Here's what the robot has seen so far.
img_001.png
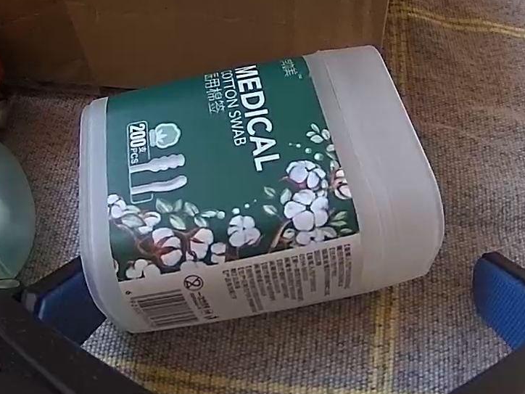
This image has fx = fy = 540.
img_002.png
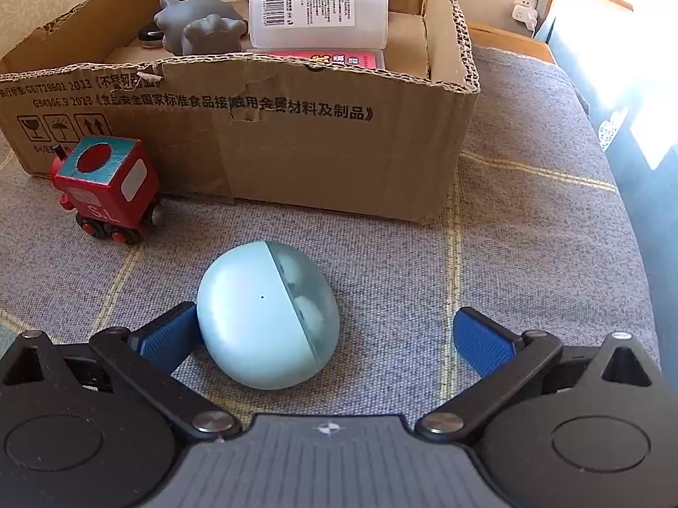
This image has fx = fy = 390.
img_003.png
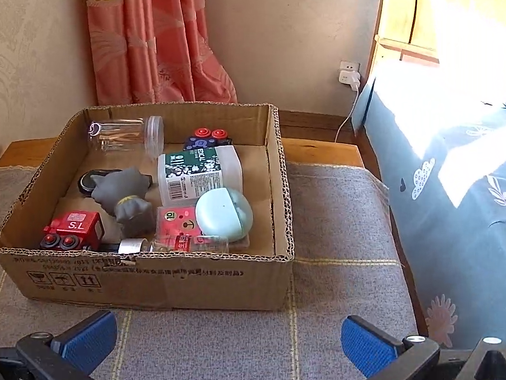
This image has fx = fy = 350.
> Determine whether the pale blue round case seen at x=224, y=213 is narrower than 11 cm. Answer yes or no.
yes
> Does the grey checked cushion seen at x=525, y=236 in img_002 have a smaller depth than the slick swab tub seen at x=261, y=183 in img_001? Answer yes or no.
no
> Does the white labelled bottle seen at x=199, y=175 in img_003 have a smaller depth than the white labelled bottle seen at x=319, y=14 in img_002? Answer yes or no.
no
